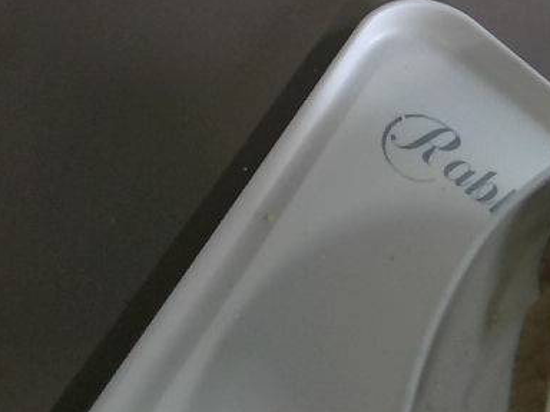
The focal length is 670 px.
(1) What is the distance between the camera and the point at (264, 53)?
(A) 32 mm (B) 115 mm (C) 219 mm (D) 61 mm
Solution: C
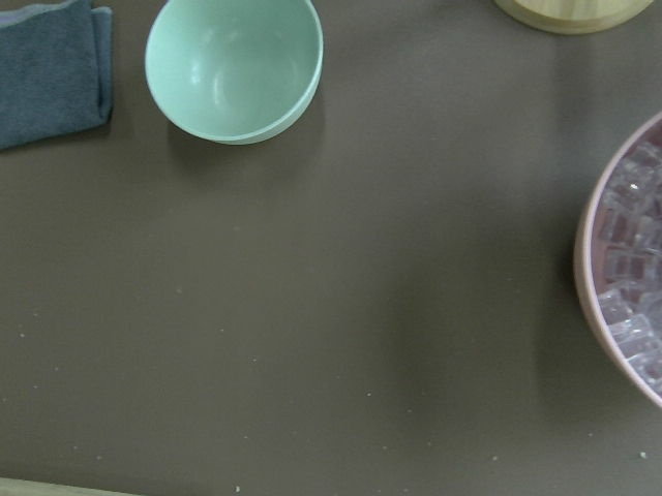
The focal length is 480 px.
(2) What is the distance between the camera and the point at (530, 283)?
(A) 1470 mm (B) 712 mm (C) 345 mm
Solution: C
